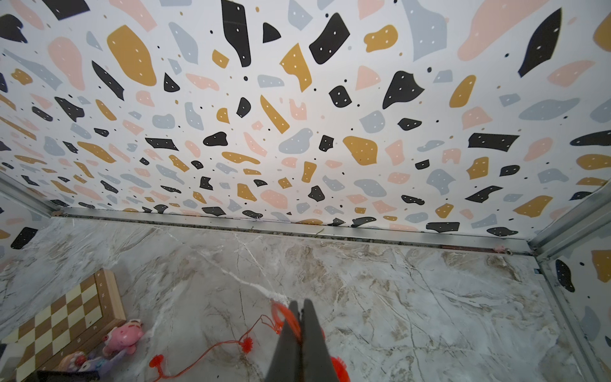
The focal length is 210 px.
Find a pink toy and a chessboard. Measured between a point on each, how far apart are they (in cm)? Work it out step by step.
Pink toy: at (124, 336), depth ≈ 35.0 cm
Chessboard: at (68, 328), depth ≈ 37.0 cm
Difference in the image plane ≈ 11.3 cm
Depth difference = 37.0 − 35.0 = 2.0 cm
Total distance = √(difference in the image plane² + depth difference²) = √(11.3² + 2.0²) = 11.5 cm
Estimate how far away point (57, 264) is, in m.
0.495
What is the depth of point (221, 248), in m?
0.462
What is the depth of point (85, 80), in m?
0.306
